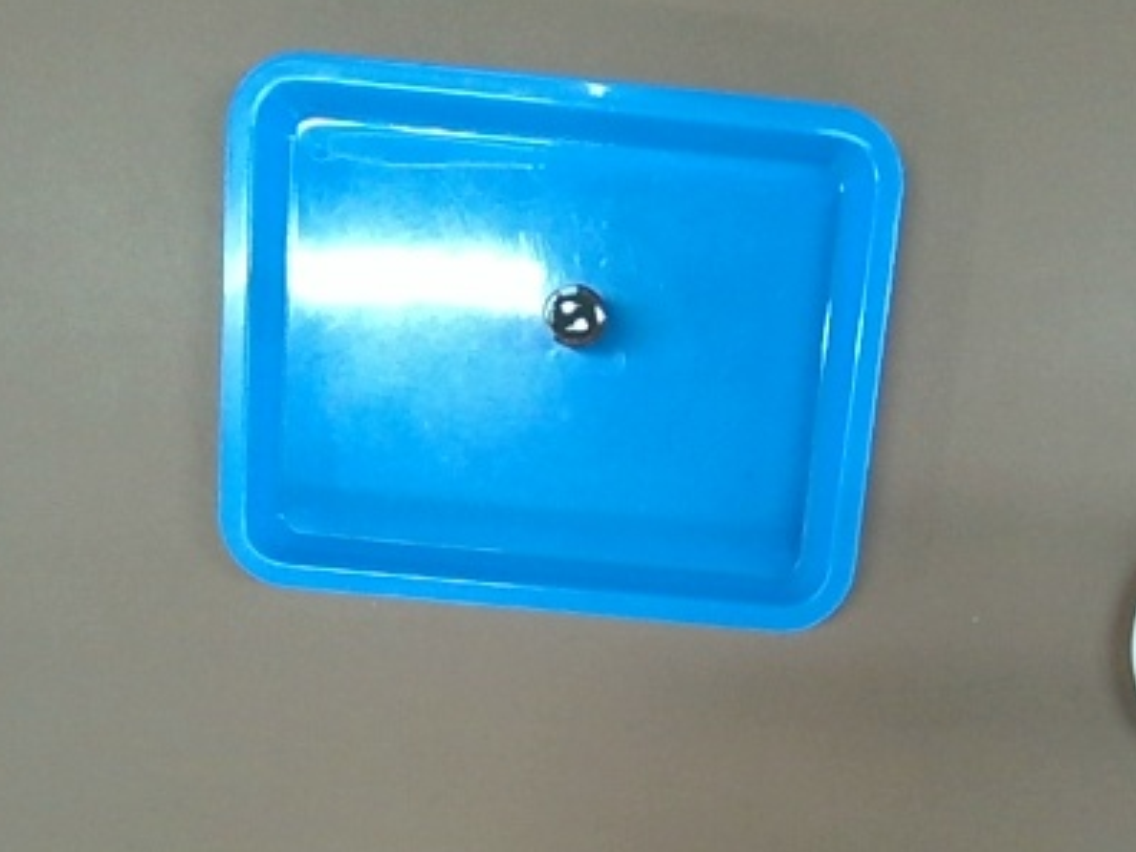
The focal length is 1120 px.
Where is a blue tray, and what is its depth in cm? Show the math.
Location: (638, 440)
Endpoints: (226, 313), (880, 375)
Apparent size = √((880 − 226)² + (375 − 313)²) = 657 px
Actual size ≈ 33.3 cm
Depth = focal length × actual size ÷ apparent size = 1120 × 33.3 ÷ 657 = 56.8 cm
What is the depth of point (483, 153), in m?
0.566
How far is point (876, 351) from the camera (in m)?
0.567
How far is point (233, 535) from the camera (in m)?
0.578
